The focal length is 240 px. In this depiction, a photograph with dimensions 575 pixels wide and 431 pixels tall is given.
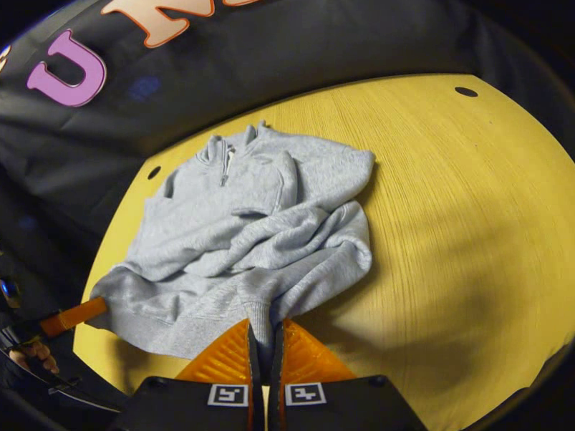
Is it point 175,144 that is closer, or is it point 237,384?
point 237,384

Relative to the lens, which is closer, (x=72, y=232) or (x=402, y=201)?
(x=402, y=201)

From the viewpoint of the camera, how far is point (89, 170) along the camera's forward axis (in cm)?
52.9

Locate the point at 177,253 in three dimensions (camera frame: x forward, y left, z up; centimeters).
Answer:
(25.3, 13.3, -5.2)

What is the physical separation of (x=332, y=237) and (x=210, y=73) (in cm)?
46.5

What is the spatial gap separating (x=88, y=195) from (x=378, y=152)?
0.900 meters

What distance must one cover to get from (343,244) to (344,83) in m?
0.479

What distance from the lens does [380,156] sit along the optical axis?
29.7cm

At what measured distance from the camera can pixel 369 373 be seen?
149 mm

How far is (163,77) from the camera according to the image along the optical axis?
14.93 inches

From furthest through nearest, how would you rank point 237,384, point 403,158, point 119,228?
point 119,228 > point 403,158 > point 237,384

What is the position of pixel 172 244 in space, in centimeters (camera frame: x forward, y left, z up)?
(25.8, 14.2, -4.0)

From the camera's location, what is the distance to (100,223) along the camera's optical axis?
71.8 centimetres

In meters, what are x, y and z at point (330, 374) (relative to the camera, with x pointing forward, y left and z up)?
(0.074, -0.020, -0.075)

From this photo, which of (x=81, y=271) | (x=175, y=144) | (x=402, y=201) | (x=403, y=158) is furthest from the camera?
(x=81, y=271)

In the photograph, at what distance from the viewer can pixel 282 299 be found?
14.3cm

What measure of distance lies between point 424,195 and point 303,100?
0.384 metres

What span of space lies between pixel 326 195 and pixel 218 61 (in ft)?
1.345

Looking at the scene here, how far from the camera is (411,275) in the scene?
19.3 centimetres

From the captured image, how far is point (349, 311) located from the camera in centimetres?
19.6

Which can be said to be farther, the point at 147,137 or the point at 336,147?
the point at 147,137

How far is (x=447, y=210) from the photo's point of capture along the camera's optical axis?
212mm

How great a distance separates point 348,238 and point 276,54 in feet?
1.417
